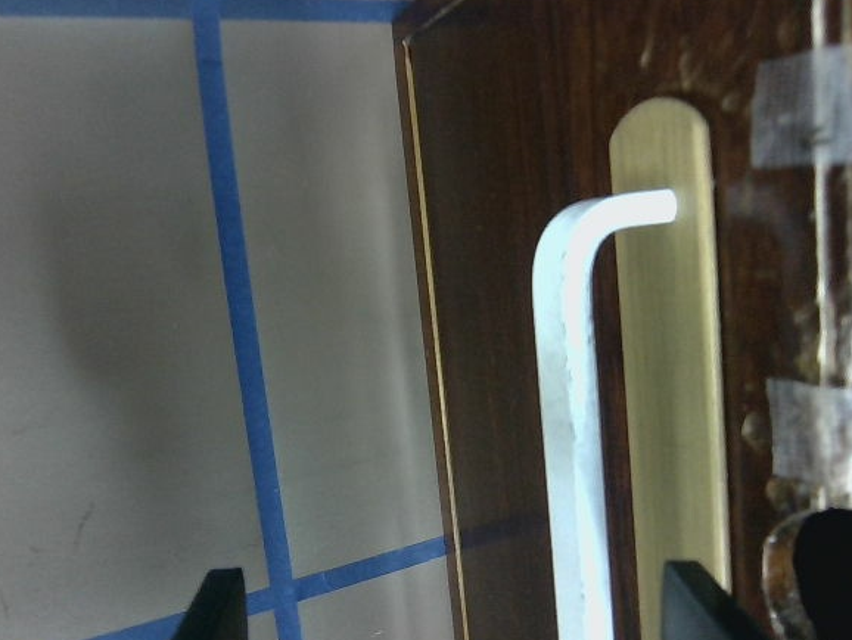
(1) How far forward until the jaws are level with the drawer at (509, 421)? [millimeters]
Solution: That'd be 91 millimeters.
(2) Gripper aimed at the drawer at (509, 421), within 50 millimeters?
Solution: Yes.
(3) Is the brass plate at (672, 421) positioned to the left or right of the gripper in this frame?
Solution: Right, no doubt.
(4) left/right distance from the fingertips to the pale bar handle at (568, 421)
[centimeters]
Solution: About 2.5 centimeters to the right, I think.
